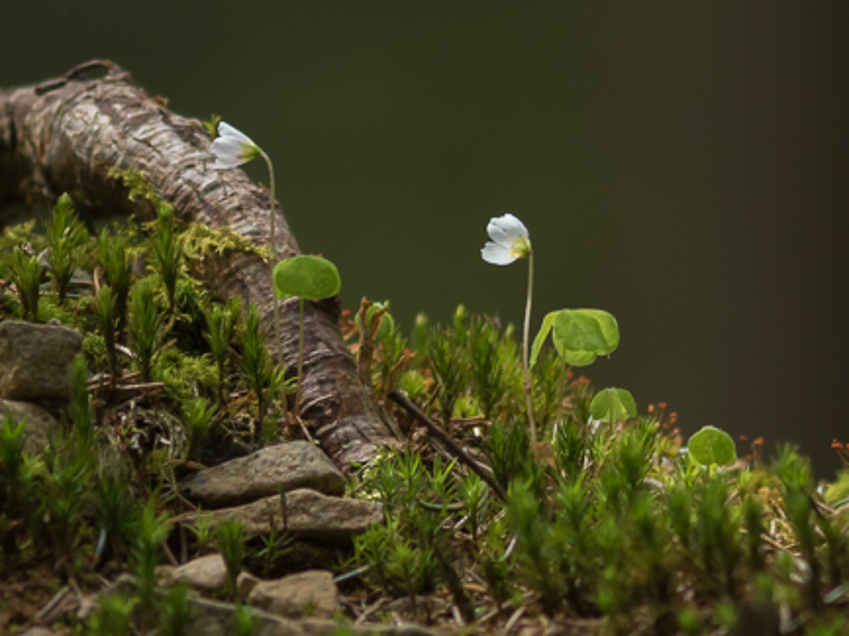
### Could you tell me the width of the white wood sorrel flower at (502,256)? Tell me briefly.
Around 18 mm across.

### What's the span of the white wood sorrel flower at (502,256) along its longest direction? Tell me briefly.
78 mm.

